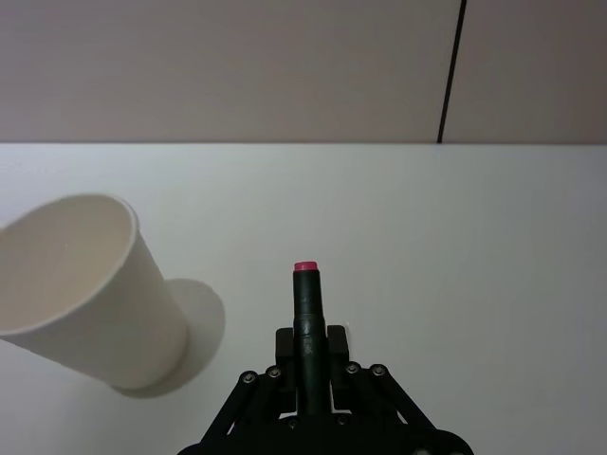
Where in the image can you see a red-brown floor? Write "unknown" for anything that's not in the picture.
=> unknown
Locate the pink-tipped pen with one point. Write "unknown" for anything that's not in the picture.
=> (307, 303)
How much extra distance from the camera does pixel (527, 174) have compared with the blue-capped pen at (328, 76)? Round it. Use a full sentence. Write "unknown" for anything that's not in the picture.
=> unknown
